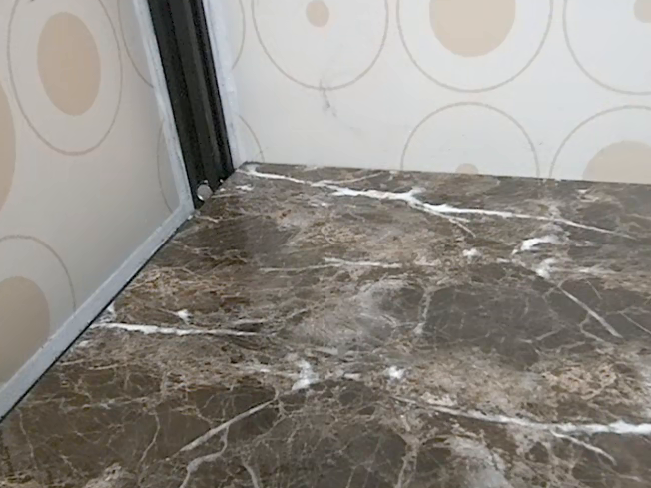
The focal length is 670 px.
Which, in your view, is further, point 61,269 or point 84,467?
point 61,269

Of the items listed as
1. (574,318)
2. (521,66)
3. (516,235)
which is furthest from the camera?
(521,66)

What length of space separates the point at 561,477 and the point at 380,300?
0.435ft

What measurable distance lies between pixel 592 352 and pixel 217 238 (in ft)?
0.77

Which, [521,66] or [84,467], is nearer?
[84,467]

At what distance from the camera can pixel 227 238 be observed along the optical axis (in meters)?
0.43

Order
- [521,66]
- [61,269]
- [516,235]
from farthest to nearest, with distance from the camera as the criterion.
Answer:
1. [521,66]
2. [61,269]
3. [516,235]

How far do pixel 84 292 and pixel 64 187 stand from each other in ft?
0.22

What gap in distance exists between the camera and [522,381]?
295 mm

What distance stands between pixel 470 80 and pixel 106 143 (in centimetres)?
25.9

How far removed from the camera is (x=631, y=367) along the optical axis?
295 mm

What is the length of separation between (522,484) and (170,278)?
0.23 m

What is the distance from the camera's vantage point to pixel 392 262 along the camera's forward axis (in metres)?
0.39

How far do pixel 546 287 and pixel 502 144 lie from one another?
0.17m

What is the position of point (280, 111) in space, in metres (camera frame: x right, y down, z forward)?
(-0.035, -0.097, 0.536)

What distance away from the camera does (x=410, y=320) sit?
33.9 cm

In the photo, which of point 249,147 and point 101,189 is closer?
point 101,189

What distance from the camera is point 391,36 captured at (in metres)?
0.48

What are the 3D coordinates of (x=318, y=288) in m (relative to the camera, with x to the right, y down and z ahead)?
(-0.003, 0.024, 0.371)

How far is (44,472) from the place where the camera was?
0.926 feet

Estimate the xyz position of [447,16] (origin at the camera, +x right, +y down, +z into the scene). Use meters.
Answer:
(0.085, -0.146, 0.464)

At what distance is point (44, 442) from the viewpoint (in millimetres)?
297

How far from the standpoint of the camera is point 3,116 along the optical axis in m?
0.39
